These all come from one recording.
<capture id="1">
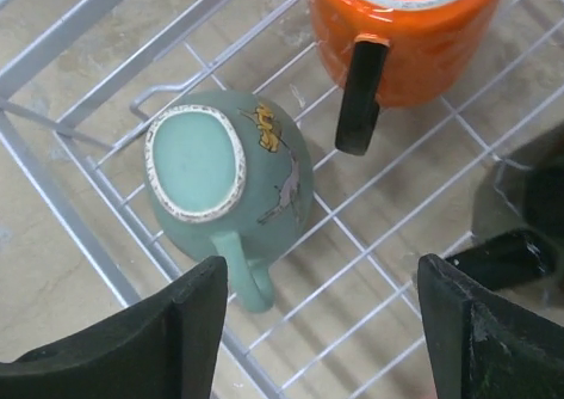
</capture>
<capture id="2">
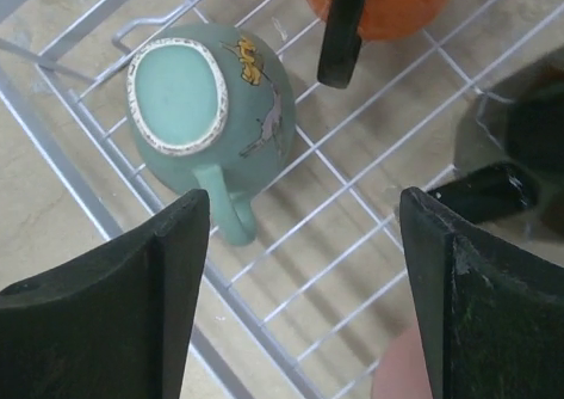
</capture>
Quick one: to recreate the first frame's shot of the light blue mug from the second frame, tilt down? No.
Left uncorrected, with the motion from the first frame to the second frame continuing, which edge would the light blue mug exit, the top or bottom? Top.
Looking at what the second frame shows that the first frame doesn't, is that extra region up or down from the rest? Down.
